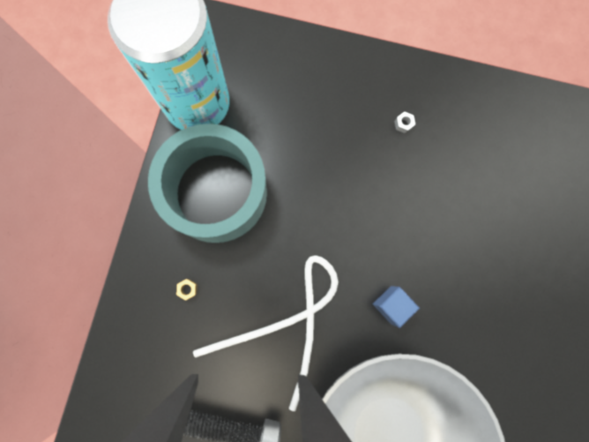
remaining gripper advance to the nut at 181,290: 0.170 meters
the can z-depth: 0.223 meters
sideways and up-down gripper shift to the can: Left: 0.055 meters and up: 0.160 meters
